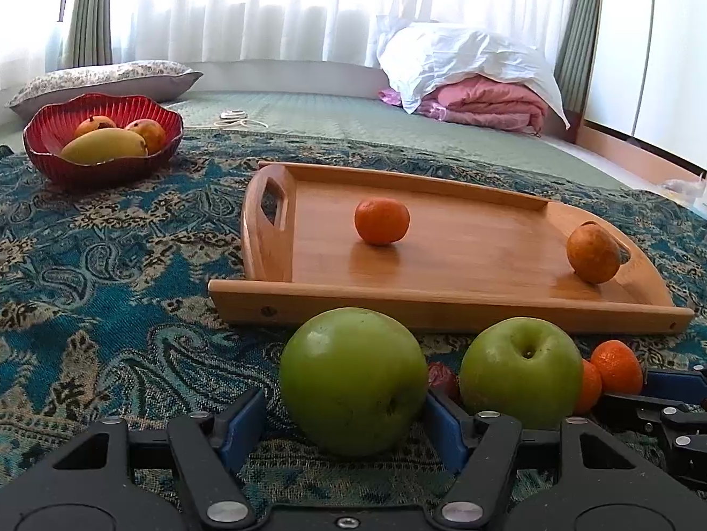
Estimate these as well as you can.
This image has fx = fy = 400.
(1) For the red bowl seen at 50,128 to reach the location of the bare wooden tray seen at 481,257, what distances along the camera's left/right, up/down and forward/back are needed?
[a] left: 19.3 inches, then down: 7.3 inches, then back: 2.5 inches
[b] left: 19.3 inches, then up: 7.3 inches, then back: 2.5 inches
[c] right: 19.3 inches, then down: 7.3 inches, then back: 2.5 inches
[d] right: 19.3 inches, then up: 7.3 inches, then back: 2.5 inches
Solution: c
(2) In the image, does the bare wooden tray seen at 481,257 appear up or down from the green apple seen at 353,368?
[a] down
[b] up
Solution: b
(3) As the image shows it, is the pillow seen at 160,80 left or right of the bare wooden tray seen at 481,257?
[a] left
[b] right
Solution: a
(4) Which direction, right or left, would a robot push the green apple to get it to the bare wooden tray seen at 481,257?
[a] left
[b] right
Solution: b
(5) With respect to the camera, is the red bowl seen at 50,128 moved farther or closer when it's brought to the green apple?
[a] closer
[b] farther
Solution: a
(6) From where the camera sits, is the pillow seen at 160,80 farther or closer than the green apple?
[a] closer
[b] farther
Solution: b
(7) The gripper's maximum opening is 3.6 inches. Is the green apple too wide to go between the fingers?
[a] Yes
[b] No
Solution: b
